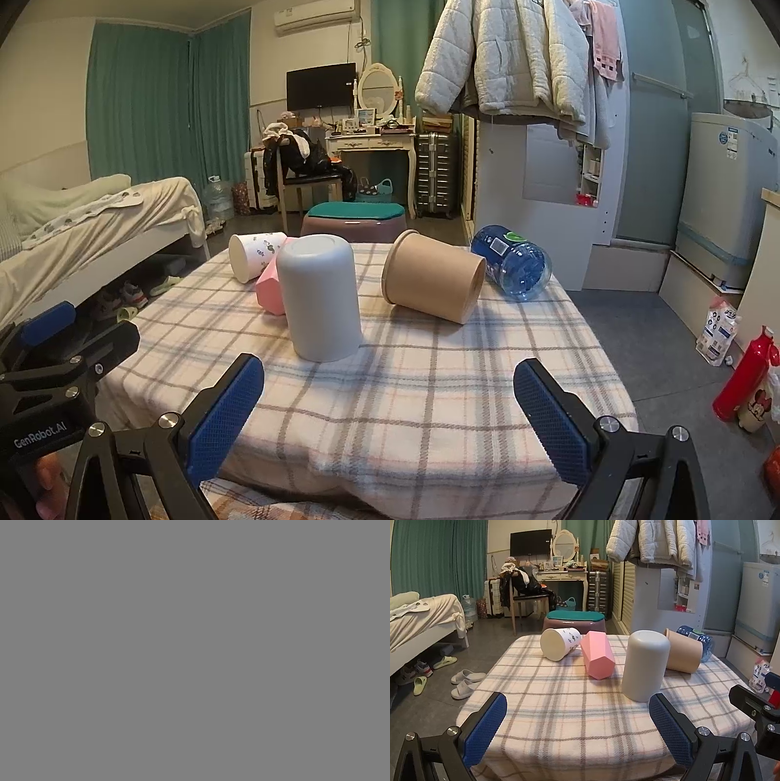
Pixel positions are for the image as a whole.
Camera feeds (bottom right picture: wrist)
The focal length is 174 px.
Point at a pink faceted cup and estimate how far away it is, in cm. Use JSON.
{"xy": [597, 657], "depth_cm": 30.3}
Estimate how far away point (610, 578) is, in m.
2.352
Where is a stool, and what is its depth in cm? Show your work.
Location: (574, 621)
Endpoints: (543, 621), (605, 623)
Size in pixels = √((605 - 543)² + (623 - 621)²) = 62 px
Real size ≈ 31.7 cm
Distance from the camera = focal length × real size / size in pixels = 174 × 31.7 / 62 = 89.0 cm
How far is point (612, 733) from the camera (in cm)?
20.5
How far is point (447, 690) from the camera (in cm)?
95.5
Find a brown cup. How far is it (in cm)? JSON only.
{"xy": [682, 654], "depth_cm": 30.0}
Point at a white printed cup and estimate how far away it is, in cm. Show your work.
Location: (559, 643)
Endpoints: (560, 628), (561, 659)
Size in pixels = √((561 - 560)² + (659 - 628)²) = 31 px
Real size ≈ 6.6 cm
Distance from the camera = focal length × real size / size in pixels = 174 × 6.6 / 31 = 37.0 cm
